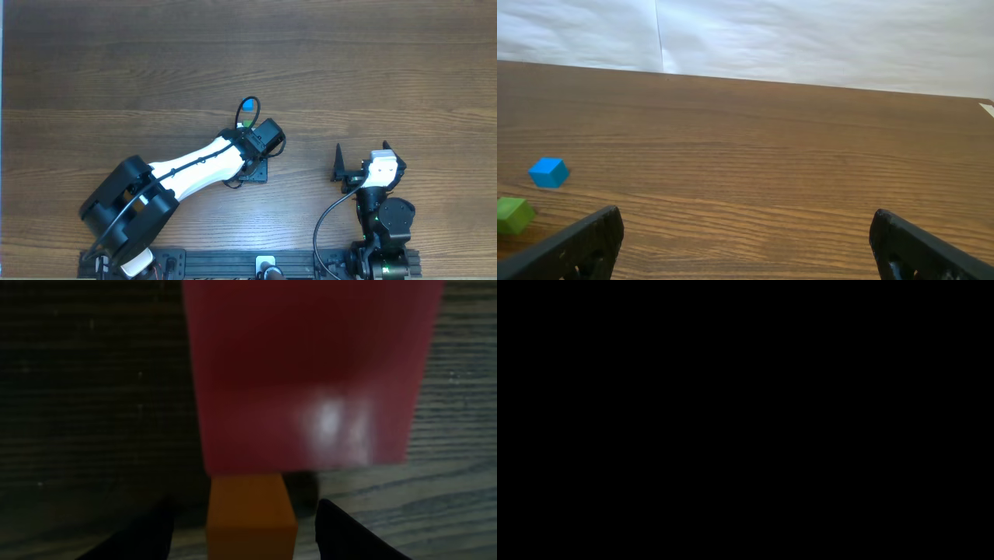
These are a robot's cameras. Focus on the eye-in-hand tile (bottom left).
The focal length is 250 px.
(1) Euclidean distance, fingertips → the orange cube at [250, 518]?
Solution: That's about 2.8 centimetres.
